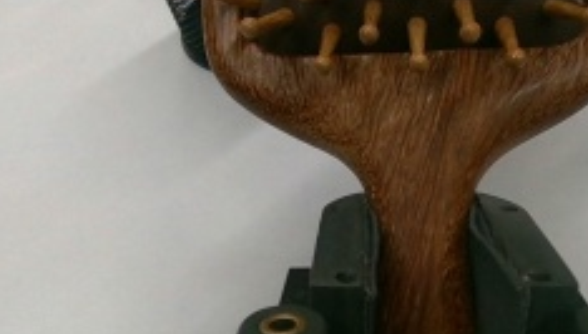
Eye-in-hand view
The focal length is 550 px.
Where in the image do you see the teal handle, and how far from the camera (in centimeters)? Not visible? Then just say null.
null

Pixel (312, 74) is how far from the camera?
8.8 cm

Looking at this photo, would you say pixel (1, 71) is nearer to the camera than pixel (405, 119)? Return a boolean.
false

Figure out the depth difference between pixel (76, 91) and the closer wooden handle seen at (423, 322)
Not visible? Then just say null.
19.4 cm

